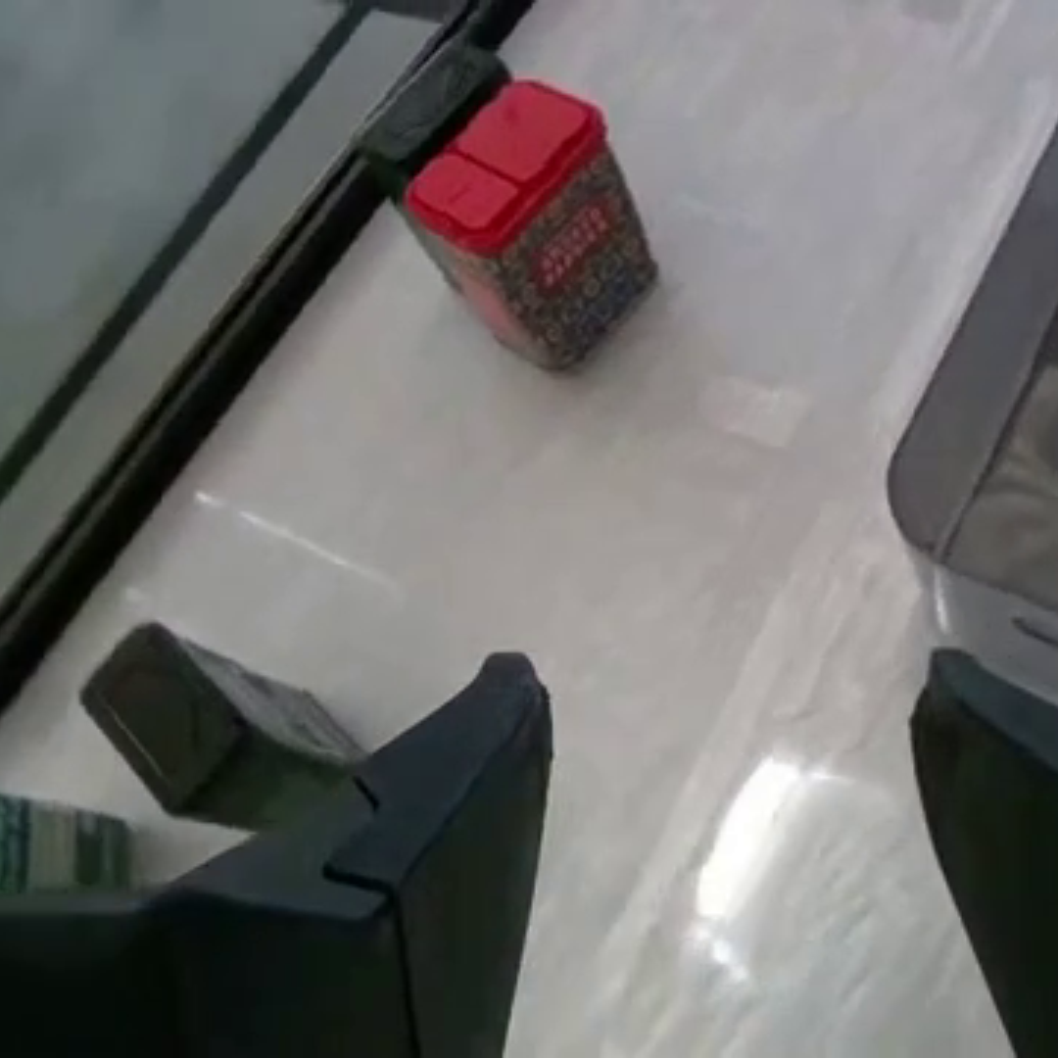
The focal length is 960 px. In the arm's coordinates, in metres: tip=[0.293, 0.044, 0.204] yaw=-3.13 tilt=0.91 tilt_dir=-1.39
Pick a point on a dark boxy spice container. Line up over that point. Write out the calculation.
Dark boxy spice container: at (524, 207)
Where the gripper would land: (825, 947)
Error right in the image ≈ -0.071 m
Error up in the image ≈ 0.214 m
Image right, in the arm's axes = (cos(yaw), sin(yaw)) = (cos(-3.13), sin(-3.13)) = (-1.000, -0.012)
Image up, in the arm's axes = (-sin(yaw), cos(yaw)) = (0.012, -1.000)
Move = error right · image right + error up · image up = -0.071 · (-1.000, -0.012) + 0.214 · (0.012, -1.000) = (0.074, -0.213) m
New position = tip + move = (0.293, 0.044) + (0.074, -0.213) = (0.367, -0.169) m
Distance to move = √(0.074² + (-0.213)²) = 0.225 m
Lined up already (within 0.02 m)? 0.225 ≥ 0.02, so no
